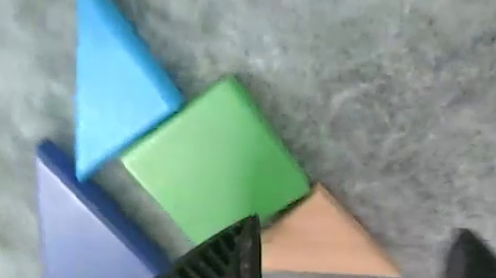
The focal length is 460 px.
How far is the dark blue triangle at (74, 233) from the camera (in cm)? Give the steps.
Physical span: about 2.8 cm
Endpoints: (41, 266), (109, 199)
Apparent span = sqrt((109 - 41)^2 + (266 - 199)^2) = 95 px
Depth = focal length * physical span / apparent span = 460 * 2.8 / 95 = 13.6 cm
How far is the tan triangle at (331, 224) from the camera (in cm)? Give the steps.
Physical span: about 2.3 cm
Endpoints: (330, 273), (333, 194)
Apparent span = sqrt((333 - 330)^2 + (273 - 194)^2) = 79 px
Depth = focal length * physical span / apparent span = 460 * 2.3 / 79 = 13.4 cm
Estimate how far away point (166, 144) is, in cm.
11.6
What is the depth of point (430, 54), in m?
0.115
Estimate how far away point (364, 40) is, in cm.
11.4
